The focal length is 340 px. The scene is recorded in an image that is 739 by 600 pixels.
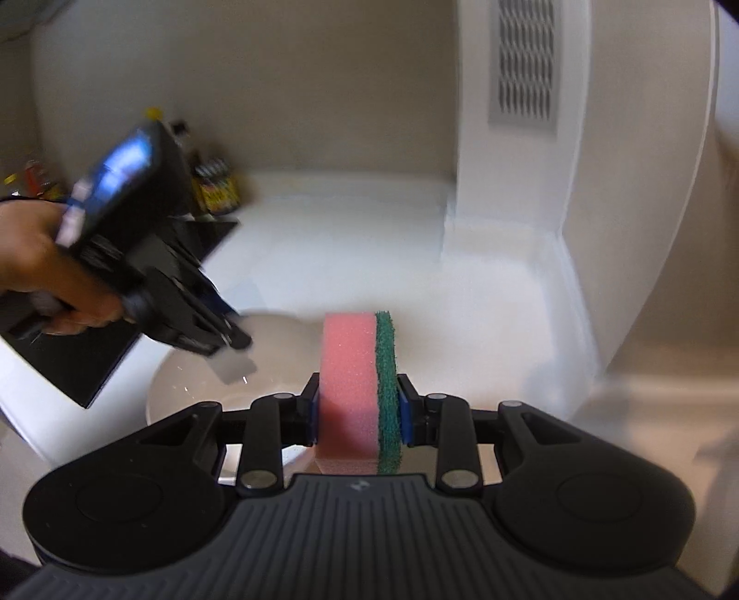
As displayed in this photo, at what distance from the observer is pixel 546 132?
0.352 metres

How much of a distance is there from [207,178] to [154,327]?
0.532 metres

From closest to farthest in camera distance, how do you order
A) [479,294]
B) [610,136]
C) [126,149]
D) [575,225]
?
[126,149] < [610,136] < [575,225] < [479,294]

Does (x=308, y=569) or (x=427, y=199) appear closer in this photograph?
(x=308, y=569)

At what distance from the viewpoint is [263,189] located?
0.712 m

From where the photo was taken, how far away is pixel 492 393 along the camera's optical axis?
0.321 metres

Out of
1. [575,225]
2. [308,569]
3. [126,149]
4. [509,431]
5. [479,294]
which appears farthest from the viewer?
[479,294]

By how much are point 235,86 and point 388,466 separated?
28.59 inches

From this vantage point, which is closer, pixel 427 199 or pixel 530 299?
pixel 530 299

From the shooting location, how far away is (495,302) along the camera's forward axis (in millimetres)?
424

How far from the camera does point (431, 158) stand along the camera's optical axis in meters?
0.586

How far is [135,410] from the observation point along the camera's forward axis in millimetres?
318

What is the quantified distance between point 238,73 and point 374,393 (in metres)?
0.700

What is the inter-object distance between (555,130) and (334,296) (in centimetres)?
37.4

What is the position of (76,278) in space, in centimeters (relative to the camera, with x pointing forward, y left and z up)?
(17.1, 18.7, 1.3)

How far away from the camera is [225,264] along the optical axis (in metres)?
0.536

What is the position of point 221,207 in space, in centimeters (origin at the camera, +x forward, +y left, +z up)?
(67.3, 28.9, 19.4)

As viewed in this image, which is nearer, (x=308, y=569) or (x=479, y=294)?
(x=308, y=569)

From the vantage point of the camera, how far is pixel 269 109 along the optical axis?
59.4 cm

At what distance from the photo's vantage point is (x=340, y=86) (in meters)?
0.537

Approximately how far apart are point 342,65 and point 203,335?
1.716 ft

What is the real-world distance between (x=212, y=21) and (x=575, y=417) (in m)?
0.870

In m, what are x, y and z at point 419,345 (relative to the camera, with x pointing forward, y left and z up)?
(0.381, -0.072, -0.054)
